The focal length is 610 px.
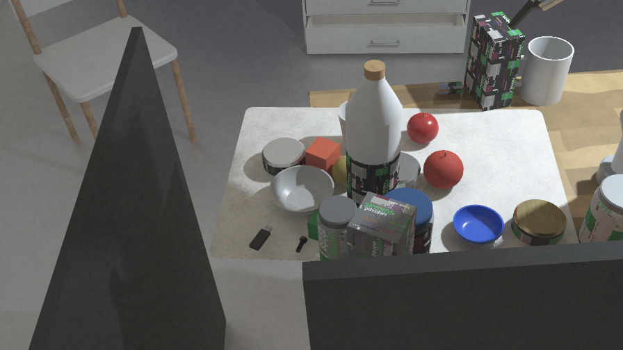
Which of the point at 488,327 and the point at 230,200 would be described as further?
the point at 230,200

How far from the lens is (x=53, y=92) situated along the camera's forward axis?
2512mm

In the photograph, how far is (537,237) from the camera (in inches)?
39.11

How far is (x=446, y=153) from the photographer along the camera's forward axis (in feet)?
3.582

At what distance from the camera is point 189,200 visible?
5.171 ft

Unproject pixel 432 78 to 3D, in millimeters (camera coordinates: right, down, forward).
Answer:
(576, -457, 2890)

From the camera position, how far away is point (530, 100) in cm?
127.7

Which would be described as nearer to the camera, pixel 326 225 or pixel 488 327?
pixel 488 327

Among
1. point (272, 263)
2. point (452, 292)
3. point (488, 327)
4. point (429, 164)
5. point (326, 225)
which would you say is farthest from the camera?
point (272, 263)

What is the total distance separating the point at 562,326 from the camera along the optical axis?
0.585m

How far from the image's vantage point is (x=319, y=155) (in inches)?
44.03

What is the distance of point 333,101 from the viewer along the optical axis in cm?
132.5

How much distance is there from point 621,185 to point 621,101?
410 mm

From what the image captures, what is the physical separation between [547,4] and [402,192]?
1.126ft

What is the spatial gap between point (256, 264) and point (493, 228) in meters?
1.256

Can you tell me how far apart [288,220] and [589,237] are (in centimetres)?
50.1

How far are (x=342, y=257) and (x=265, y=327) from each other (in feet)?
3.674

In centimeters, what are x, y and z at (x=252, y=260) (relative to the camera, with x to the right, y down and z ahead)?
(-21.1, 30.5, 218.3)

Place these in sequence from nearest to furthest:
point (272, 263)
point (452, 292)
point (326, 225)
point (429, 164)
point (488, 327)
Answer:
point (452, 292) → point (488, 327) → point (326, 225) → point (429, 164) → point (272, 263)

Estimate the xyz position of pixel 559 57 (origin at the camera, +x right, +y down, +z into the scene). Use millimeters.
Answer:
(517, -244, 1270)

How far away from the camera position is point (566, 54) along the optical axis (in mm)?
1249

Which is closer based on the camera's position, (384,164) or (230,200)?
(384,164)

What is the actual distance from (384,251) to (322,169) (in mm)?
336
